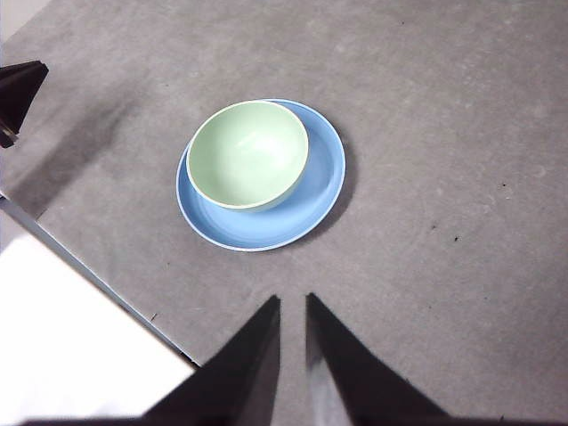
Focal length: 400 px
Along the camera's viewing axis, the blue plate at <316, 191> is 0.461 m out.
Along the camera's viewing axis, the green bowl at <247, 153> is 0.493 m out.
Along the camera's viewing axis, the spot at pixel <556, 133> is 0.438 m out.
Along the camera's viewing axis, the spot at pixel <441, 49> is 0.514 m out.
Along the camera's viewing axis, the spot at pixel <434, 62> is 0.507 m out.
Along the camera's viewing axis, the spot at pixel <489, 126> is 0.457 m out.
